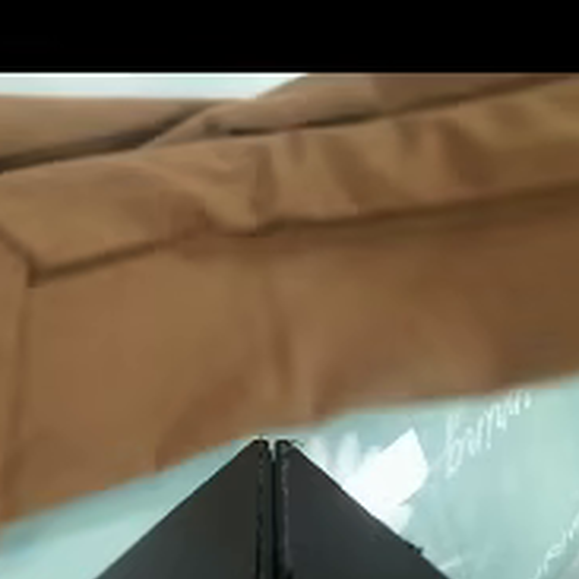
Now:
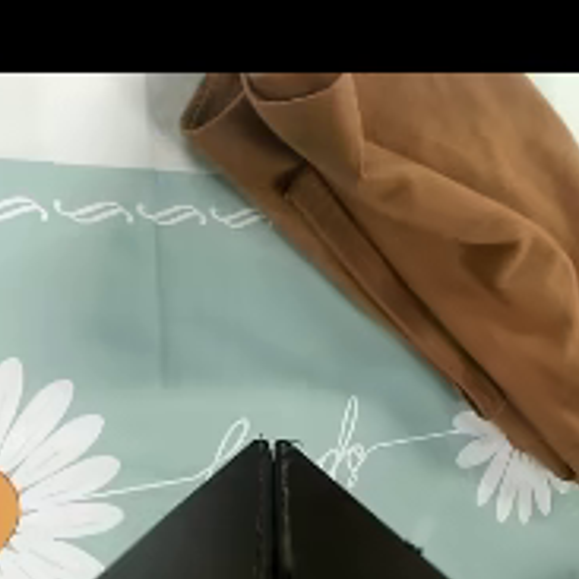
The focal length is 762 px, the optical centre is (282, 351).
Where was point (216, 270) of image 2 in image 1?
out of view
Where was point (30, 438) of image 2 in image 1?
out of view
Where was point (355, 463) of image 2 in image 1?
out of view
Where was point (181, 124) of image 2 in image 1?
out of view
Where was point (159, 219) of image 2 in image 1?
out of view
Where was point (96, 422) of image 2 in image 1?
out of view
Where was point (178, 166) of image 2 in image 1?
out of view
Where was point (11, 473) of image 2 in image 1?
out of view
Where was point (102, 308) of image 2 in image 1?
out of view
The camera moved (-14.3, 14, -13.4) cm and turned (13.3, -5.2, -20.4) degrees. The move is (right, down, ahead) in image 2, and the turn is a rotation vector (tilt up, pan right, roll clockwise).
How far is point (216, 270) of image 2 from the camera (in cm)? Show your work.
Match in image 1: out of view, so can't triangulate
Estimated depth ≈ 33.6 cm
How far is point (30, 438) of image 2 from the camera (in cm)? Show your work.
Match in image 1: out of view, so can't triangulate
Estimated depth ≈ 29.0 cm
